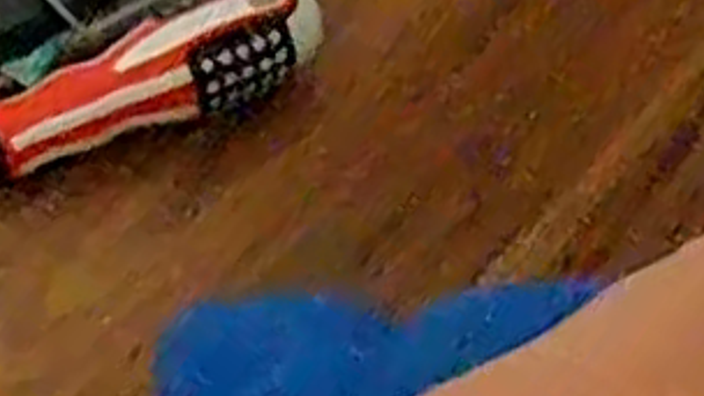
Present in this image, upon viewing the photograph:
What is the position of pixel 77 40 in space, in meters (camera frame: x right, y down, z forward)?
(-0.085, -0.049, 0.411)

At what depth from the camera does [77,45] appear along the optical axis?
41.1 cm

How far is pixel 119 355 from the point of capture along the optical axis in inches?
14.28

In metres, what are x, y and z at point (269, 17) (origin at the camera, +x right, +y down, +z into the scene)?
(-0.025, -0.056, 0.413)

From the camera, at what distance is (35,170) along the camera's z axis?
1.295ft

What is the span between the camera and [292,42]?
1.374ft

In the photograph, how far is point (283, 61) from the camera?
0.418 meters

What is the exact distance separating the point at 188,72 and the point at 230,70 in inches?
0.58

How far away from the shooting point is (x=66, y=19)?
0.410m

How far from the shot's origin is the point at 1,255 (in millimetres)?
383

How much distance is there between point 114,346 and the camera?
36.5 centimetres

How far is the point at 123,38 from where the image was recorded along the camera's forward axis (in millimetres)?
403

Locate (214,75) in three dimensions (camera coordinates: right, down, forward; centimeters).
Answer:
(-4.2, -3.7, 40.8)
